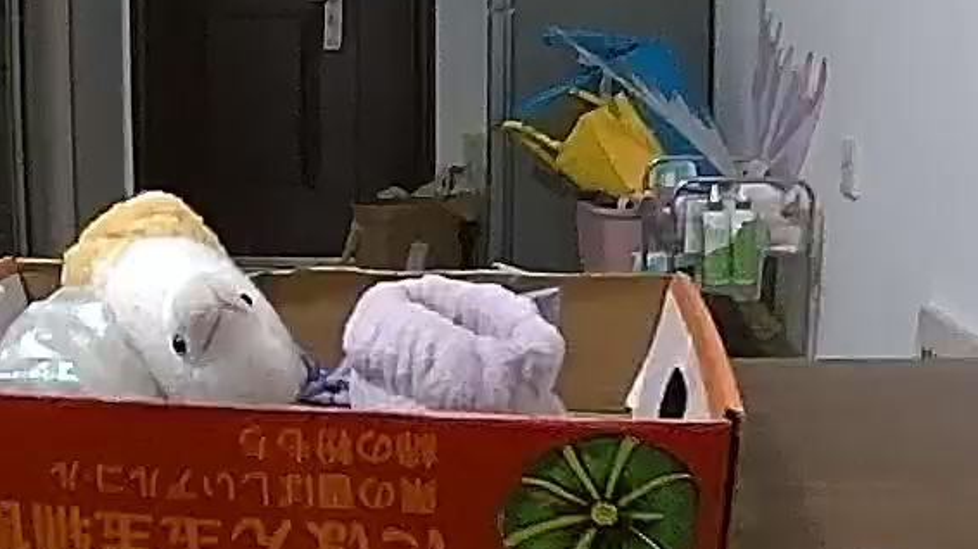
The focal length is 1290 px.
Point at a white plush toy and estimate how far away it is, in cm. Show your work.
Location: (185, 304)
Edge pixels: (149, 366), (254, 290)
Size in pixels = √((254 − 149)² + (366 − 290)²) = 130 px
Real size ≈ 4.4 cm
Depth = focal length × real size ÷ size in pixels = 1290 × 4.4 ÷ 130 = 43.7 cm
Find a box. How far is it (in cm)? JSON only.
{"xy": [320, 513], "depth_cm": 38.7}
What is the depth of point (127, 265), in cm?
45.2
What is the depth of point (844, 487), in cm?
50.7
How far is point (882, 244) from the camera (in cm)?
178.2
